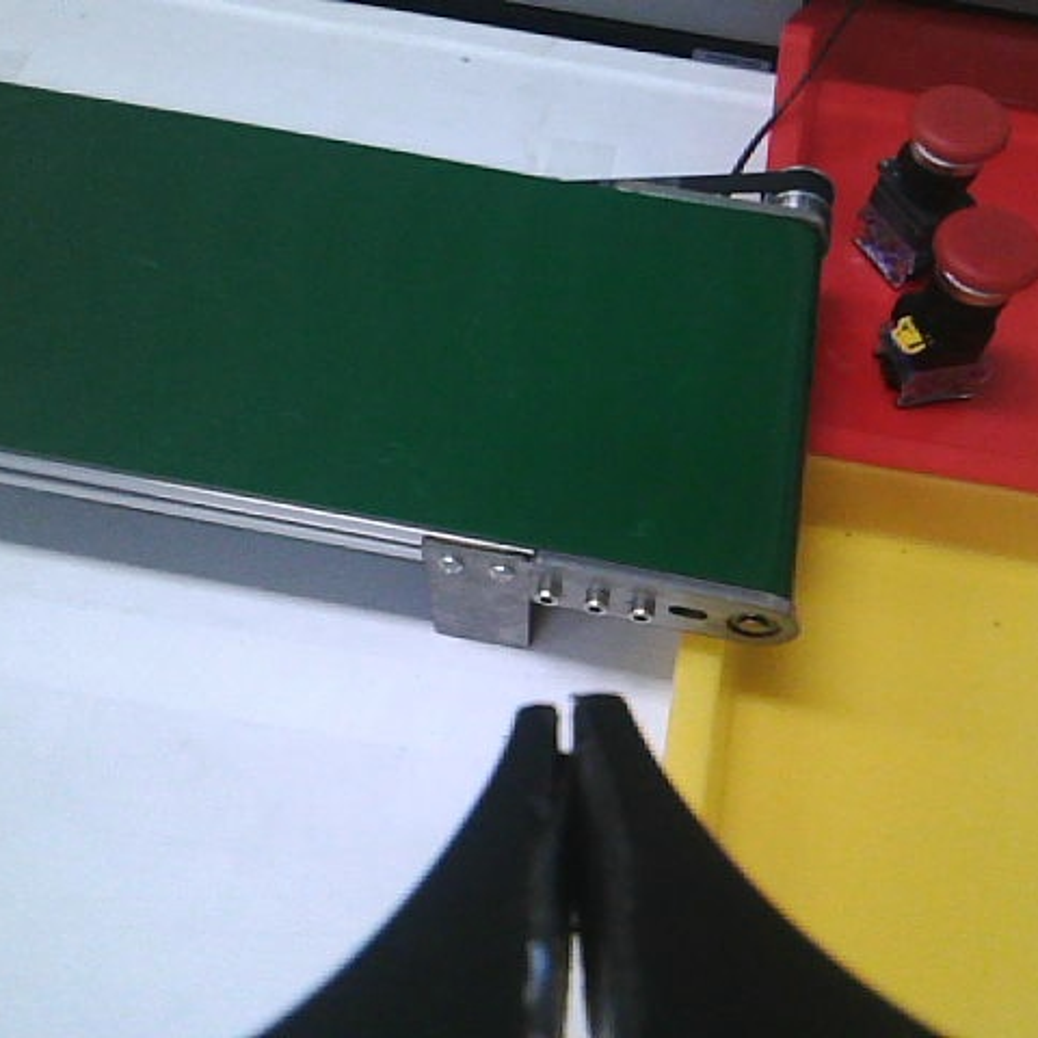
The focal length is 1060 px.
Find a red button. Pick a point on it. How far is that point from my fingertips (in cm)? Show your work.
Where the fingertips would meet: at (589, 786), depth ≈ 11.7 cm
Red button: at (961, 124), depth ≈ 40.4 cm
Ahead = object depth − fingertip depth = 40.4 − 11.7 = 28.7 cm
Right of the fingertips ≈ 14.7 cm
Down from the fingertips ≈ -17.1 cm
Total distance = √(ahead² + right² + down²) = √(28.7² + 14.7² + (-17.1)²) = 36.5 cm
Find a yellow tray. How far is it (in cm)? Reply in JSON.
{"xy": [989, 779], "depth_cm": 35.7}
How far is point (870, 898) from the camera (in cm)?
33.7
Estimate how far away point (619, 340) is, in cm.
35.5
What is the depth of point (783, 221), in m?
0.383
